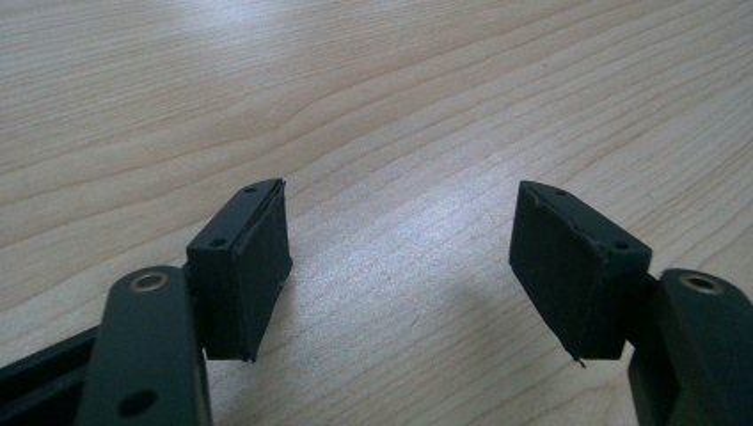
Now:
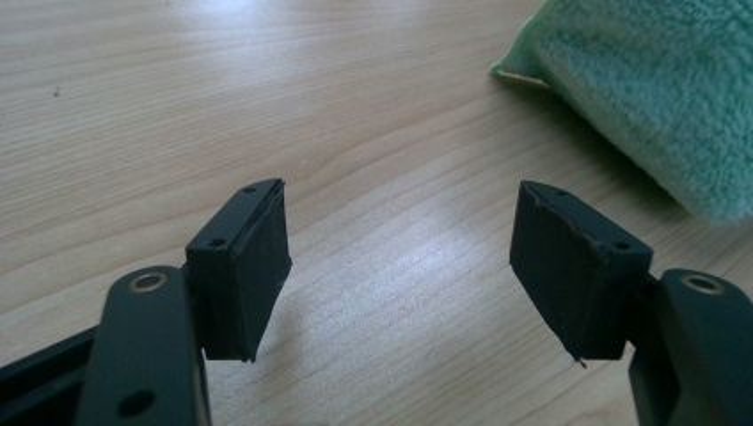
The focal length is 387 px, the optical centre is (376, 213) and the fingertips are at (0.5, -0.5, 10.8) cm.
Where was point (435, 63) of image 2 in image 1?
[424, 4]
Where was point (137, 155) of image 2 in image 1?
[75, 103]
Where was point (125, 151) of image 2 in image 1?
[60, 99]
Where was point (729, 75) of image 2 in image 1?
out of view
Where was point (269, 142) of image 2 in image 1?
[232, 89]
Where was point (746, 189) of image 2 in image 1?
out of view
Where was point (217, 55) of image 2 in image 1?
out of view
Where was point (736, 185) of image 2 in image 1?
out of view
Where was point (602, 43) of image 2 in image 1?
out of view
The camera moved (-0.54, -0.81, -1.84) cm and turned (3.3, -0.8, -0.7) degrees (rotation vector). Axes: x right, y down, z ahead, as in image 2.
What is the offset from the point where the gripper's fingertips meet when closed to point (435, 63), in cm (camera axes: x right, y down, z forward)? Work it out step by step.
In image 1: (424, 4)
Lens distortion: small
Without the rotation = (424, 4) rotated by (-3.3, 0.8, 0.7) degrees = (430, 32)
Parallax in y = 32 - 63 = -31 px
Pixels from centre = 32 - 213 = -181 px
Depth = (focal length · move down - pixels from centre · move ahead) / parallax = (387 · (-0.81) - (-181) · (-1.84)) / (-31) = (-313.47 - 333.04) / (-31) = -646.51 / (-31) = 20.9 cm
Right of the camera = (x - centre x) · depth / focal length = (435 - 376) · 20.9 / 387 = 3.2 cm
Down from the camera = (y - centre y) · depth / focal length = (63 - 213) · 20.9 / 387 = -8.1 cm
Offset = (right, down, depth) - fingertips = (3.2, -8.1, 20.9) - (0.5, -0.5, 10.8) = (2.7, -7.6, 10.1) cm
If I closed now, would that point be between the fingertips? no
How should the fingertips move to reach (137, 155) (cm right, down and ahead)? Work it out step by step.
In image 1: (75, 103)
Lens distortion: small
Without the rotation = (75, 103) rotated by (-3.3, 0.8, 0.7) degrees = (89, 124)
Parallax in x = 89 - 137 = -48 px
Pixels from centre = 89 - 376 = -287 px
Depth = (focal length · move right - pixels from centre · move ahead) / parallax = (387 · (-0.54) - (-287) · (-1.84)) / (-48) = (-208.98 - 528.08) / (-48) = -737.06 / (-48) = 15.4 cm
Right of the camera = (x - centre x) · depth / focal length = (137 - 376) · 15.4 / 387 = -9.5 cm
Down from the camera = (y - centre y) · depth / focal length = (155 - 213) · 15.4 / 387 = -2.3 cm
Offset = (right, down, depth) - fingertips = (-9.5, -2.3, 15.4) - (0.5, -0.5, 10.8) = (-10.0, -1.8, 4.6) cm
If I closed now, would that point be between the fingertips? no
